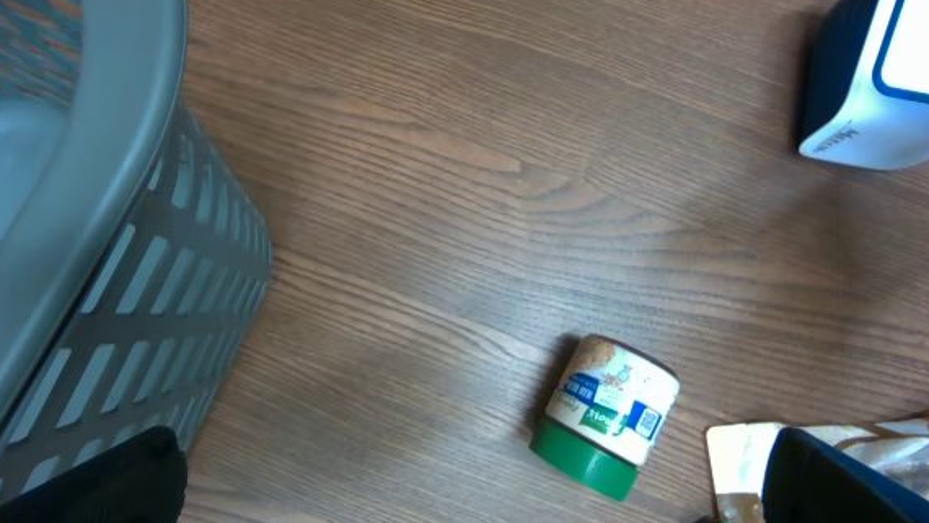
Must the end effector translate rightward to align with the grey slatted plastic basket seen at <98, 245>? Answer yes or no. No
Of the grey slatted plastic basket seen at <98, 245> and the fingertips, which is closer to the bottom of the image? The fingertips
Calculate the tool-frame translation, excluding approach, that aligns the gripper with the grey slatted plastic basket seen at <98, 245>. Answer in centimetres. Left by 7 centimetres, up by 3 centimetres
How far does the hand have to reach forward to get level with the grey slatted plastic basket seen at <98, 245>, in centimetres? Roughly 2 centimetres
